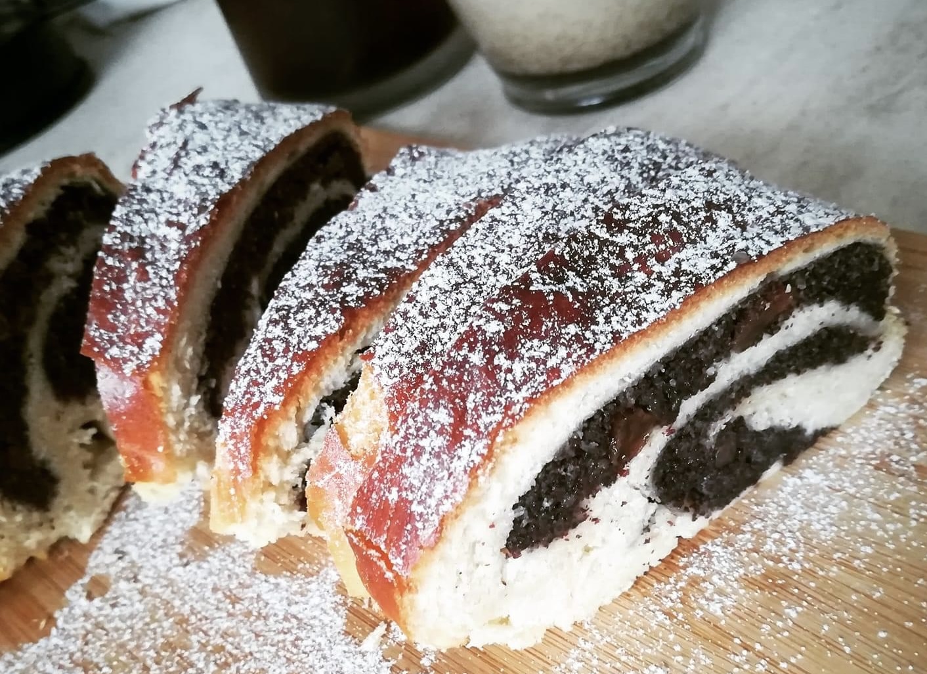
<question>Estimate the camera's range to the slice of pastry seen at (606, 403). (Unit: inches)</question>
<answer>The slice of pastry seen at (606, 403) lies at roughly 8.6 inches from the camera.</answer>
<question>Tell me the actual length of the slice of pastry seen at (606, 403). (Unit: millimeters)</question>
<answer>Taking its longest dimension, the slice of pastry seen at (606, 403) measures about 113 millimeters.</answer>
